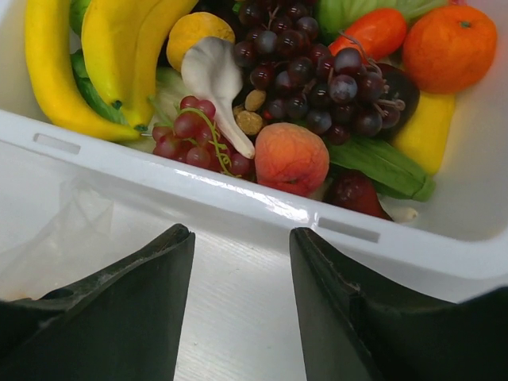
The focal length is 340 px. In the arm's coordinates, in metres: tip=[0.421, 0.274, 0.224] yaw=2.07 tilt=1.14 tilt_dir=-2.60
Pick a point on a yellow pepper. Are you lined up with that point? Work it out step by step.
Yellow pepper: at (420, 140)
Where the gripper would land if it went straight down: (260, 259)
Offset right in the picture ≈ 0.150 m
Offset up in the picture ≈ 0.104 m
Picture right, in the arm's axes = (cos(yaw), sin(yaw)) = (cos(2.07), sin(2.07)) = (-0.479, 0.878)
Picture up, in the arm's axes = (-sin(yaw), cos(yaw)) = (-0.878, -0.479)
Move = offset right × picture right + offset up × picture up = 0.150 × (-0.479, 0.878) + 0.104 × (-0.878, -0.479) = (-0.163, 0.082) m
Target = tip + move = (0.421, 0.274) + (-0.163, 0.082) = (0.258, 0.356) m
Length of the move = √((-0.163)² + 0.082²) = 0.182 m
Lined up (within 0.02 m)? 0.182 ≥ 0.02, so no
